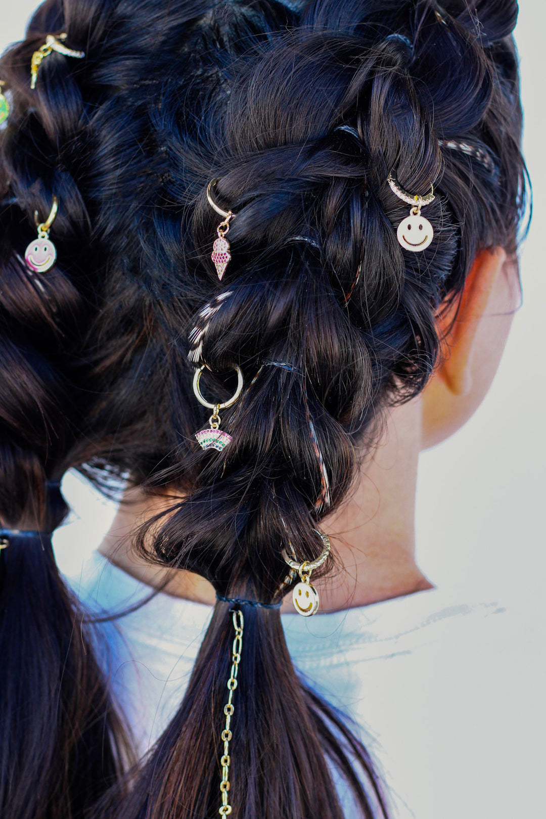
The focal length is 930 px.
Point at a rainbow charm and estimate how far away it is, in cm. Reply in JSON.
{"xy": [215, 419], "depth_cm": 31.7}
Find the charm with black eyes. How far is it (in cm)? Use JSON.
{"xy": [305, 571], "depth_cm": 30.6}
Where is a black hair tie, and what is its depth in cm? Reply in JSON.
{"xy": [249, 603], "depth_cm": 33.5}
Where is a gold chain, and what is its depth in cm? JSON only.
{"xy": [230, 710], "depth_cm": 32.8}
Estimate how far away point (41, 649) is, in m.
0.400
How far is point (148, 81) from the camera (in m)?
0.363
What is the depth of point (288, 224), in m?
0.311
